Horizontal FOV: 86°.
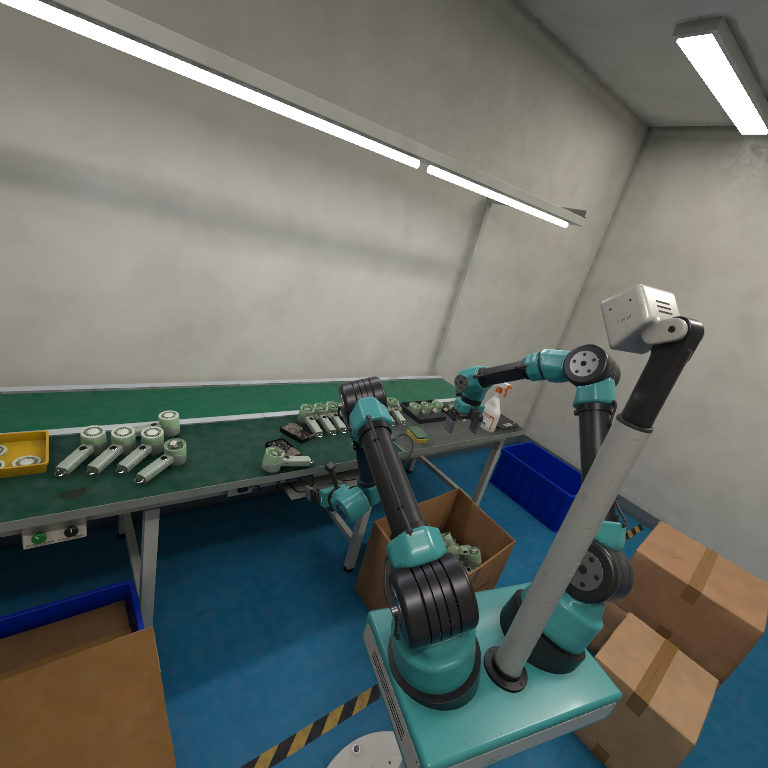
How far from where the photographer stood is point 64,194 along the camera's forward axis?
134.6 cm

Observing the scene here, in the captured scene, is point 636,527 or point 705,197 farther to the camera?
point 636,527

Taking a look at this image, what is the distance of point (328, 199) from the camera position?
186.2 cm

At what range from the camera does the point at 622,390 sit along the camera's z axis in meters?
3.21

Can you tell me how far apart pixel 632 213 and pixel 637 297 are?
3.17 metres

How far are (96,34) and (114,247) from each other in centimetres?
81.5

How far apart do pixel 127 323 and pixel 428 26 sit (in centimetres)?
179.1

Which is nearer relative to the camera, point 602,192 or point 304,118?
point 304,118

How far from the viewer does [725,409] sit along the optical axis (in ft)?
8.91

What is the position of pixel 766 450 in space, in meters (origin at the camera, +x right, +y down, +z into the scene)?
(2.389, 0.415, 2.565)

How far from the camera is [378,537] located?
5.798ft

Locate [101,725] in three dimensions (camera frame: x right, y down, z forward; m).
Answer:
(-0.666, 0.805, 0.968)

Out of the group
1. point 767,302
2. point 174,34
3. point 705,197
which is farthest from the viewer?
point 705,197

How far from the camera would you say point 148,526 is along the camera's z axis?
126.4 centimetres

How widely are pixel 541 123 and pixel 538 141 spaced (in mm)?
91

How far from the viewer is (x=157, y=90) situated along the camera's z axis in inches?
53.83

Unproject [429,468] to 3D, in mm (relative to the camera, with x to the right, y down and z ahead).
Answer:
(309, 575, 2793)

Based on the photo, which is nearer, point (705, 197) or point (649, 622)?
point (649, 622)

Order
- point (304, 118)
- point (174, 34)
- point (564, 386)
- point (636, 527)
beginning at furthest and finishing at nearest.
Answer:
point (564, 386) → point (636, 527) → point (304, 118) → point (174, 34)

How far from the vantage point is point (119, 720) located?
985 mm

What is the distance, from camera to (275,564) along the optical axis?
1947mm

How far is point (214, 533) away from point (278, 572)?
0.39 meters

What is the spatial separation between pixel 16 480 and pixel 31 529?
14.3 cm
